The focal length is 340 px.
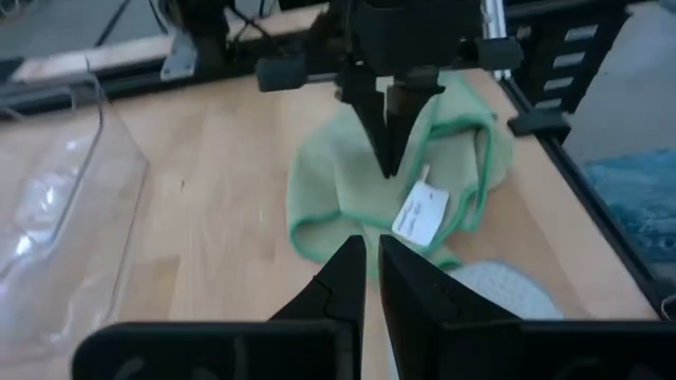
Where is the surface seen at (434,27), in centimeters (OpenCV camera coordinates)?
(5.0, -8.8, 18.1)

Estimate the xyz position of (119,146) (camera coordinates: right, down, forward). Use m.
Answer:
(-0.286, -0.061, 0.439)

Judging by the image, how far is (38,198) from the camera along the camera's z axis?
39.9cm

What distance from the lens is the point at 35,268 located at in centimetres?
33.9

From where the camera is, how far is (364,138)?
1.030ft

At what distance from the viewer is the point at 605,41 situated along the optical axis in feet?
1.646

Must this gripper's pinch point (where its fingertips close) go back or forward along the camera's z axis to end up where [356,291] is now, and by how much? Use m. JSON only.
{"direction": "back", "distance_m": 0.041}

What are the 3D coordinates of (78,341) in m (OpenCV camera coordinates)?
(-0.222, 0.126, 0.287)

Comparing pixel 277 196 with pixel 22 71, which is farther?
pixel 22 71

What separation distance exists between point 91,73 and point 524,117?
624 millimetres

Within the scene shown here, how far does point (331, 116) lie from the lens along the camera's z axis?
1.378 ft

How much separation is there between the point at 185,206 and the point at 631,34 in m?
2.195

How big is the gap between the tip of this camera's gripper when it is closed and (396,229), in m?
0.174

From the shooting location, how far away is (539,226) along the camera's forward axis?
11.63 inches

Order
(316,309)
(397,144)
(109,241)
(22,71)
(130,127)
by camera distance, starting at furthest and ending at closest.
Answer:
(22,71) > (130,127) > (109,241) > (397,144) > (316,309)

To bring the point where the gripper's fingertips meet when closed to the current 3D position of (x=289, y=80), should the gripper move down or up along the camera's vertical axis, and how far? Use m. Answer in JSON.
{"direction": "up", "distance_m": 0.092}

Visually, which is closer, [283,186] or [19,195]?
[283,186]

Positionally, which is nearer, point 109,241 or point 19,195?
point 109,241

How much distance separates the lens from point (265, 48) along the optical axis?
509 millimetres

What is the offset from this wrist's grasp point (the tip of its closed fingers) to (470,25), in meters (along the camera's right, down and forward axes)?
(0.060, -0.109, 0.073)

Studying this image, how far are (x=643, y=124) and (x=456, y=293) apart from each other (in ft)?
5.617

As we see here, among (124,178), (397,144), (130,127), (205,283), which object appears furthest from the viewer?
(130,127)

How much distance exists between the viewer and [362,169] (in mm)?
295

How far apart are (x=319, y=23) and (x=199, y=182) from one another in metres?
0.271

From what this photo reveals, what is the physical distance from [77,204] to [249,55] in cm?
29.5

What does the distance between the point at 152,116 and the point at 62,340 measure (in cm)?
29.4

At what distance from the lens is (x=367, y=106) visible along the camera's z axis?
0.246 m
